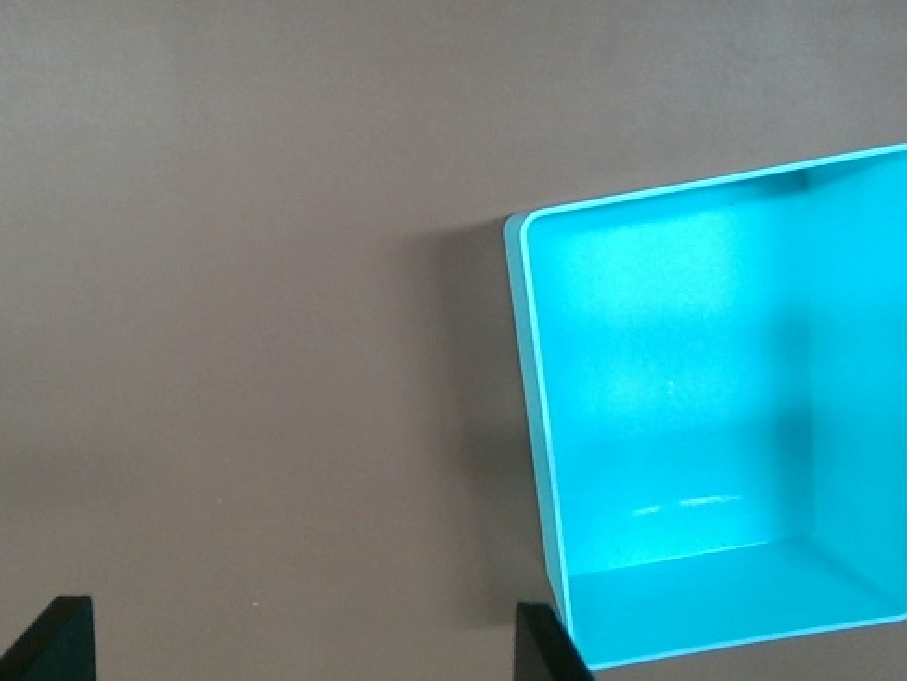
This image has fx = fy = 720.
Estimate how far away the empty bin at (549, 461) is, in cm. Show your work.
Physical span ≈ 32.8 cm
Opposite edges: (709, 178), (780, 638)
Span in the image = √((780 - 709)² + (638 - 178)²) = 465 px
Depth = focal length × physical span / span in the image = 720 × 32.8 / 465 = 50.8 cm
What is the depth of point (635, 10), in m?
0.486
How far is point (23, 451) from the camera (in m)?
0.559
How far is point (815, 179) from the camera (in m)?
0.511
